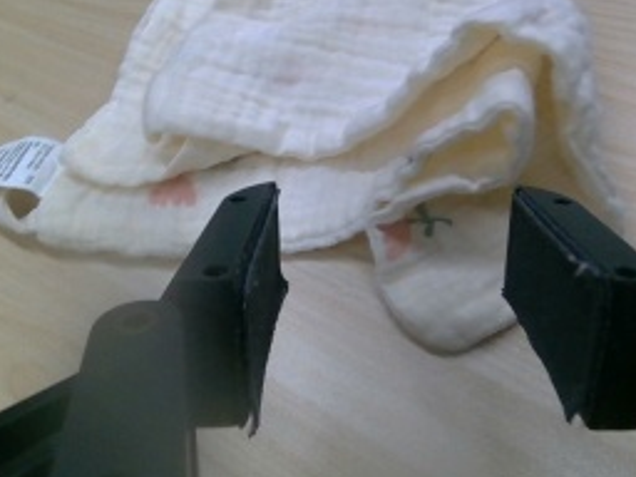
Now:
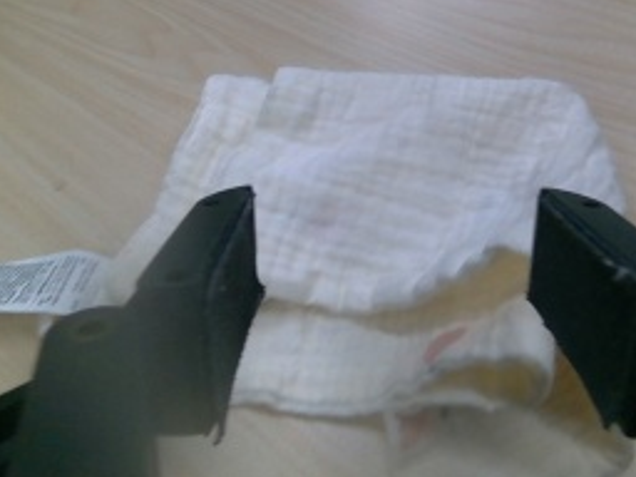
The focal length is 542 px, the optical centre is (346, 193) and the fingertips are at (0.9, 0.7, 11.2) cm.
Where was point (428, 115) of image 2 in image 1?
out of view
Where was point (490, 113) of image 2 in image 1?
out of view
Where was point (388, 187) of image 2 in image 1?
[353, 42]
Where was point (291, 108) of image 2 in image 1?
out of view
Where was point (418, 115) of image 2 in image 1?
out of view
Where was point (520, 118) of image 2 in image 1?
out of view
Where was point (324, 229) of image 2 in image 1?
[290, 87]
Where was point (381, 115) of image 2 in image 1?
out of view
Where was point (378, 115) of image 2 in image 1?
out of view
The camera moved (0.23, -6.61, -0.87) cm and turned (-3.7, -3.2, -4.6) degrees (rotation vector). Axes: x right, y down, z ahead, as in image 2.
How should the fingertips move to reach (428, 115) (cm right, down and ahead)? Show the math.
In image 1: out of view, so can't triangulate
Estimated depth ≈ 21.7 cm
Right of the camera = (x - centre x) · depth / focal length = (428 - 346) · 21.7 / 542 = 3.3 cm
Down from the camera = (y - centre y) · depth / focal length = (115 - 193) · 21.7 / 542 = -3.1 cm
From the fingertips = (right, down, depth) - fingertips = (3.3, -3.1, 21.7) - (0.9, 0.7, 11.2) = (2.4, -3.8, 10.5) cm
Would the fingertips close on that exact spot? no
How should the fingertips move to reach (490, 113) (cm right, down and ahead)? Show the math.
In image 1: out of view, so can't triangulate
Estimated depth ≈ 21.4 cm
Right of the camera = (x - centre x) · depth / focal length = (490 - 346) · 21.4 / 542 = 5.7 cm
Down from the camera = (y - centre y) · depth / focal length = (113 - 193) · 21.4 / 542 = -3.2 cm
From the fingertips = (right, down, depth) - fingertips = (5.7, -3.2, 21.4) - (0.9, 0.7, 11.2) = (4.8, -3.9, 10.2) cm
Would the fingertips close on that exact spot? no
